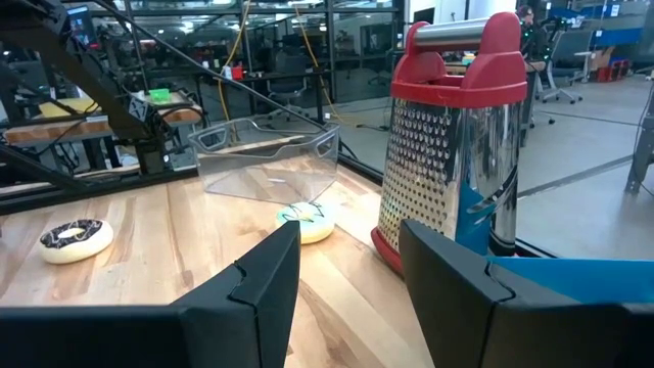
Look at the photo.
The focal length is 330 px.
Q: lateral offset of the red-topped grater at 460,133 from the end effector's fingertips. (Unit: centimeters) 9.9 to the right
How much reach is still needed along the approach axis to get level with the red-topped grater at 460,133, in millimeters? 174
